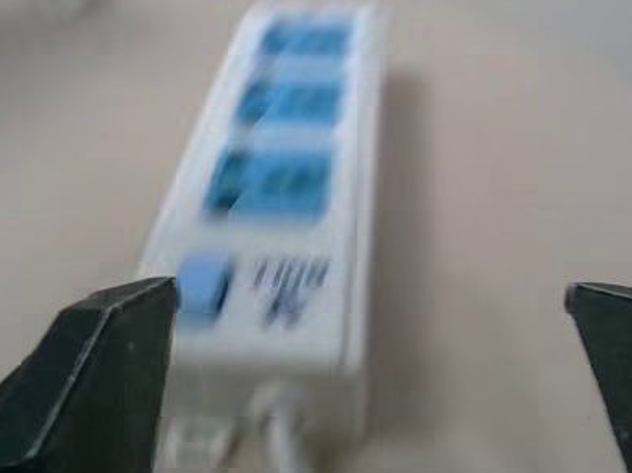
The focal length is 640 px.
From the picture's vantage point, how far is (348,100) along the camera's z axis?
21.2 centimetres

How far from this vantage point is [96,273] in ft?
0.681

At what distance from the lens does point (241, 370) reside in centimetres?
14.2

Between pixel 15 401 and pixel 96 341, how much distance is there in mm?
11

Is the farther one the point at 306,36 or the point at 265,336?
the point at 306,36

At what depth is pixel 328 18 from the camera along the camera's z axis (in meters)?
0.251

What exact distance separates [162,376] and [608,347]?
66 millimetres

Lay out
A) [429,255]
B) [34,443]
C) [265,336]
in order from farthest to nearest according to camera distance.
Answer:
[429,255]
[265,336]
[34,443]

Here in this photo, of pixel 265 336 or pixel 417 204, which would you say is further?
pixel 417 204

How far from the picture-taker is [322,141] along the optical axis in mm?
196

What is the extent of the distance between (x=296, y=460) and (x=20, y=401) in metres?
0.093

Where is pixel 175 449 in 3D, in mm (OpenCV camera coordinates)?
(-36, 55, 163)

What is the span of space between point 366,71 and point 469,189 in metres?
0.056

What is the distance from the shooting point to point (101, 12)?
0.340 meters

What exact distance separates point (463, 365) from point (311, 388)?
0.055 meters

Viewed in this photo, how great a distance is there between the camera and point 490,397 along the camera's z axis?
0.171 meters

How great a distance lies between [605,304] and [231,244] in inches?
3.83

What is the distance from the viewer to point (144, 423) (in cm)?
8.4

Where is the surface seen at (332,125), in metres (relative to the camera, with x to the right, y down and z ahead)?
(0.005, -0.035, 0.202)

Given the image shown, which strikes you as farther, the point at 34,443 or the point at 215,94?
the point at 215,94

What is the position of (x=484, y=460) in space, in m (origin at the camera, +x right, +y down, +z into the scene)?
(0.042, 0.056, 0.158)

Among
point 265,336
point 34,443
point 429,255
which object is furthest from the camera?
point 429,255

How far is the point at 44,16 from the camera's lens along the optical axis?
0.338 meters
